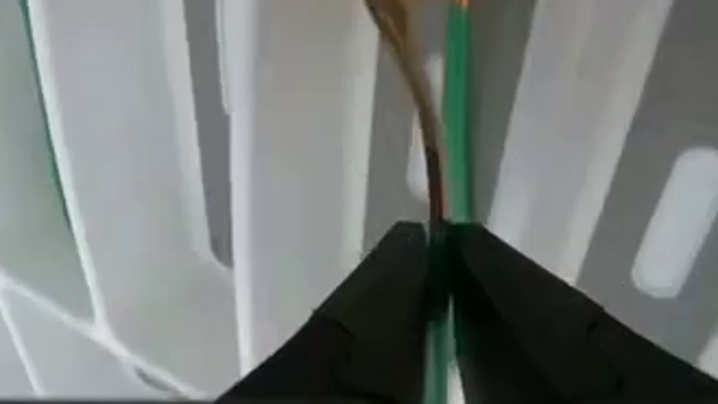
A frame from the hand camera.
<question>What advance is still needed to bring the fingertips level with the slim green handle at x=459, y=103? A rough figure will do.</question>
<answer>approx. 6 cm</answer>
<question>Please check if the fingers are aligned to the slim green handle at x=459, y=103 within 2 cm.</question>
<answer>yes</answer>
